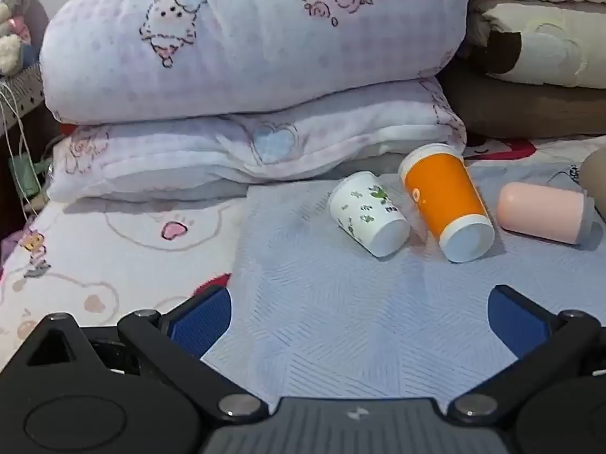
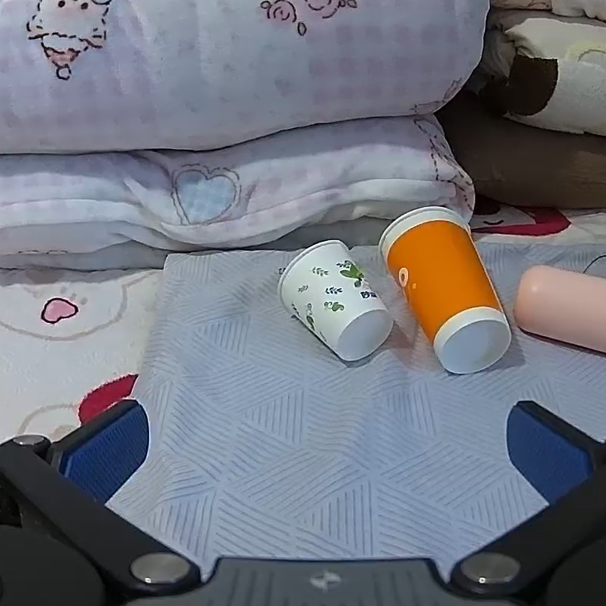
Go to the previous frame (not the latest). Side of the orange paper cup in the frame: right.
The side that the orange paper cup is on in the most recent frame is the right.
